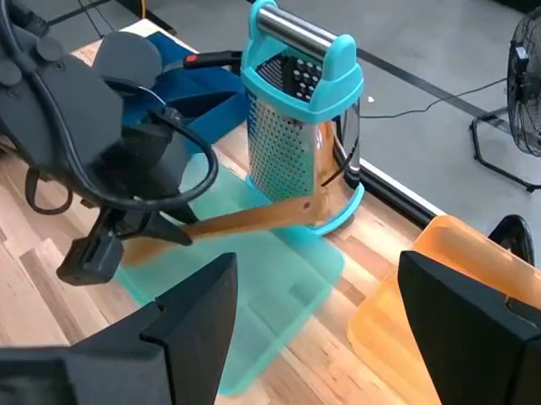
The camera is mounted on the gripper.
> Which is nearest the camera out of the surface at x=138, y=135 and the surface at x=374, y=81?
The surface at x=138, y=135
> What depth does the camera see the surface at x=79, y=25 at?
249.1 centimeters
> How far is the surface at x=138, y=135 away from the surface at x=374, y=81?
195.5 centimeters
